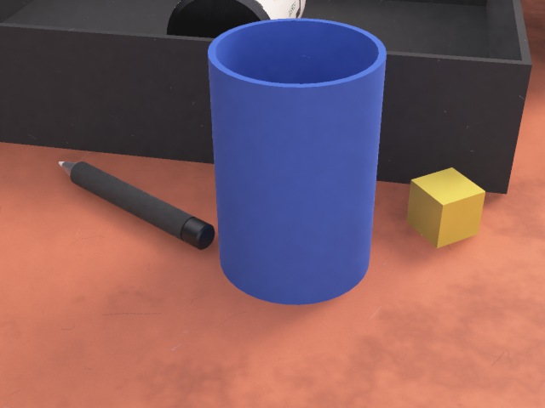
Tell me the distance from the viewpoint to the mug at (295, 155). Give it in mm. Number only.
293
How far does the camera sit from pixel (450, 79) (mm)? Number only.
380
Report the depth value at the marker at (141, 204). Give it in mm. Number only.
382
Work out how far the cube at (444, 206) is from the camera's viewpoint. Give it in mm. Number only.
356
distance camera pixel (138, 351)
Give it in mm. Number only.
312
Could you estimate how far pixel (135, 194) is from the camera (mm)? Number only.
387
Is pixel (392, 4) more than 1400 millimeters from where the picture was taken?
no
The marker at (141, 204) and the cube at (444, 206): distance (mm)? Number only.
150
